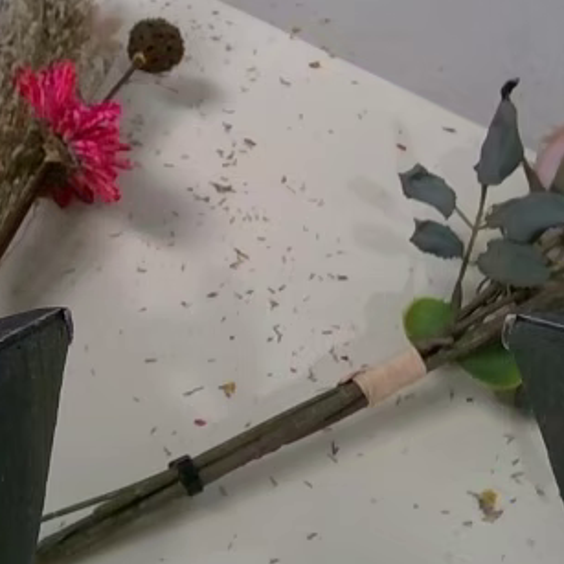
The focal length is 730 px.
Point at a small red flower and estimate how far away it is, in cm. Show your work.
Pixel: (87, 127)
Edge pixels: (58, 63), (102, 201)
Size in the image = √((102 − 58)² + (201 − 63)²) = 145 px
Actual size ≈ 5.5 cm
Distance from the camera = focal length × actual size / size in the image = 730 × 5.5 / 145 = 27.7 cm
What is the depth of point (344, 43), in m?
0.42
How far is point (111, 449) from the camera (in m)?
0.25
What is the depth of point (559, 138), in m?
0.28
